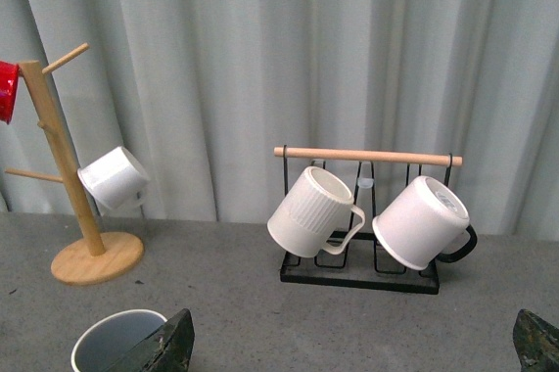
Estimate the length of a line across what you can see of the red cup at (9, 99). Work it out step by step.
Physical size ≈ 6.7 cm
Edges: (9, 64), (9, 122)
Size in pixels = 122 - 64 = 58 px
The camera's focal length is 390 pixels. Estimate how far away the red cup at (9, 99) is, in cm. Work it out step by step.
Distance from the camera = focal length × physical size / size in pixels = 390 × 6.7 / 58 = 45.1 cm
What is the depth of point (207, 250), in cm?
63.3
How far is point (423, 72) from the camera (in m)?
0.581
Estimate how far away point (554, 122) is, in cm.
61.8
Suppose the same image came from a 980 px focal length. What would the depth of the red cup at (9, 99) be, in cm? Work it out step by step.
Distance from the camera = focal length × physical size / size in pixels = 980 × 6.7 / 58 = 113.2 cm
